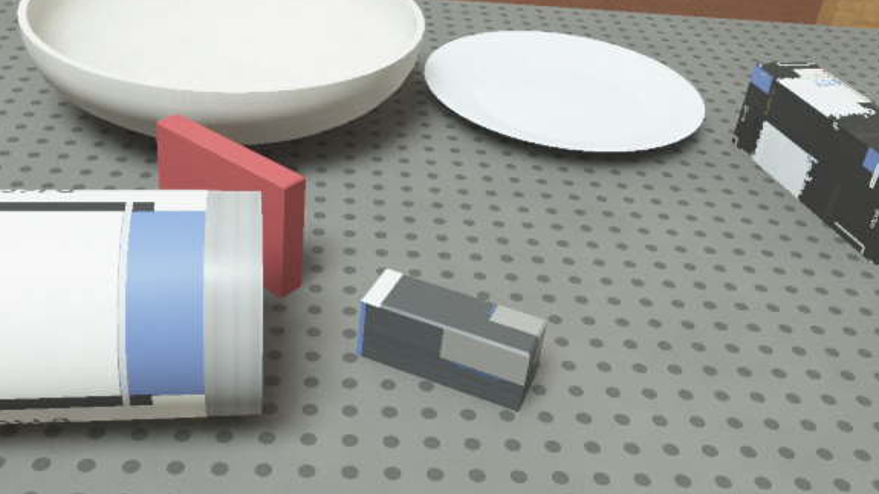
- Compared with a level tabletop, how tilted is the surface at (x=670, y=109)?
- 21°
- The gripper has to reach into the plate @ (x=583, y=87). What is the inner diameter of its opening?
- 5.3 in
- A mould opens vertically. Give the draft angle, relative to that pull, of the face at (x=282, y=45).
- 64°
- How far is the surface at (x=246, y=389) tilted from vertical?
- 9°
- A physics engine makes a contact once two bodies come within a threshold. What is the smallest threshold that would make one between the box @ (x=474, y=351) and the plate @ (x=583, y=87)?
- 5.3 in
